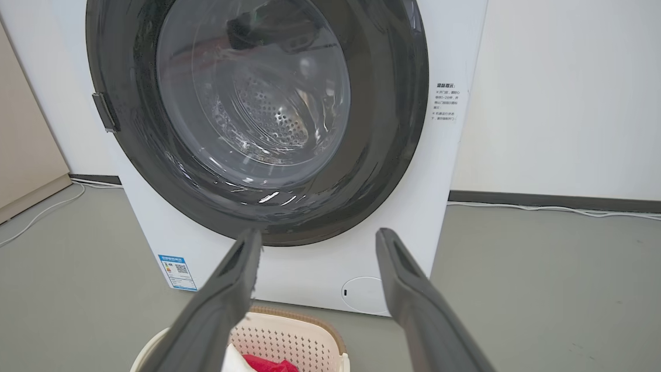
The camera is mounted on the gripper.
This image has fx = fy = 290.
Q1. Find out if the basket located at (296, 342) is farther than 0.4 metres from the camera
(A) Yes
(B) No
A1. A

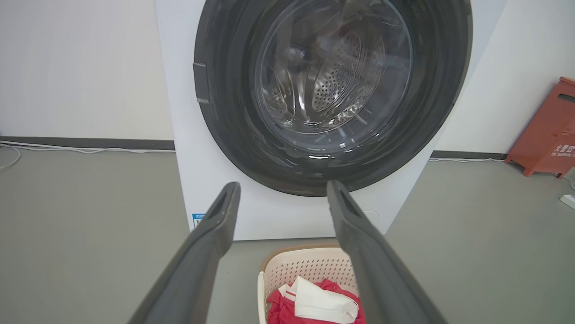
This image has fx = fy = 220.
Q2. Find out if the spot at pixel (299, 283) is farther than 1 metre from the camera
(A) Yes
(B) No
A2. B

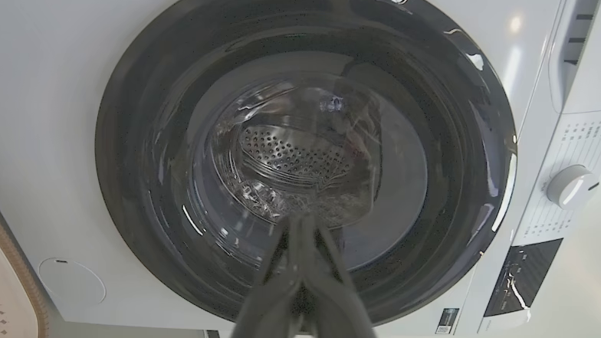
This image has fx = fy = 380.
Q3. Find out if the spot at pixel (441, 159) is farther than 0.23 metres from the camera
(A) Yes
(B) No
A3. A

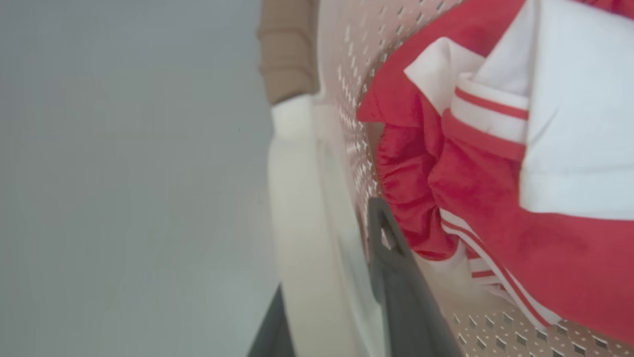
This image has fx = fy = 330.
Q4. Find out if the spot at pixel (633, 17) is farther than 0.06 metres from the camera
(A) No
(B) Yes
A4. B

